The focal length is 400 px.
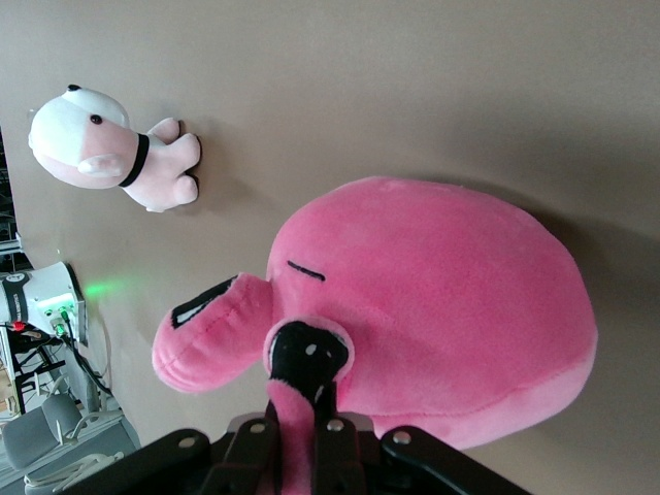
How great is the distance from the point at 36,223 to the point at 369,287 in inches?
59.03

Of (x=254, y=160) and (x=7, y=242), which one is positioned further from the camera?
(x=7, y=242)

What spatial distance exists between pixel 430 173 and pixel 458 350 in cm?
17.6

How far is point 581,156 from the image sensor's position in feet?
0.78

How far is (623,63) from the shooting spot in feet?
0.71

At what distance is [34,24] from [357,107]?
97.6cm

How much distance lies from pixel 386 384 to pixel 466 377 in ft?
0.11

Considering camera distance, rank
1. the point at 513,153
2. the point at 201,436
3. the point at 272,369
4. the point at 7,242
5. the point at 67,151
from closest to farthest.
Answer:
the point at 201,436 → the point at 272,369 → the point at 513,153 → the point at 67,151 → the point at 7,242

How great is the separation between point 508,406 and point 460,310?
1.82 inches

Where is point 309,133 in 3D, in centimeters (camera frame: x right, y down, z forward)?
(-2.2, -11.2, 38.7)

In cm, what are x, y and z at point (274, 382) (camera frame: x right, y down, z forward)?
(-1.9, 4.3, 12.9)

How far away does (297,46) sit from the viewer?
0.38 m

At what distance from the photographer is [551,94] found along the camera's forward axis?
9.56 inches

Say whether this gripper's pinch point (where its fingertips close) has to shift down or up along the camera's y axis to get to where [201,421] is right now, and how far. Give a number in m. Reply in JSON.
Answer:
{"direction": "down", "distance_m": 0.241}

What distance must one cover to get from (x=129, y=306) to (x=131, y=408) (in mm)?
304

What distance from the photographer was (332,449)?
104 millimetres

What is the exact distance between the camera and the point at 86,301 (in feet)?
3.49

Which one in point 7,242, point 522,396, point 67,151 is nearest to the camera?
point 522,396

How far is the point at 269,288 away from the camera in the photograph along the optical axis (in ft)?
0.63

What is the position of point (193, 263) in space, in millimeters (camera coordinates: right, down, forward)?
(-210, 22, 601)

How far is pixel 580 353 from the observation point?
176 mm

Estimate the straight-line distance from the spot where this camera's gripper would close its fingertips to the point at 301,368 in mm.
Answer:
37

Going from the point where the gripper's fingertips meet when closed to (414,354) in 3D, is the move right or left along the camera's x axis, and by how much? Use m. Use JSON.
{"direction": "right", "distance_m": 0.045}

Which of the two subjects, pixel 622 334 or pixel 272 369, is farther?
pixel 622 334

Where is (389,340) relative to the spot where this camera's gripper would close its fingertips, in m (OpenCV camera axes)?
(0.035, -0.021, 0.003)

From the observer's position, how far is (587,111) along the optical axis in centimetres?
23.2
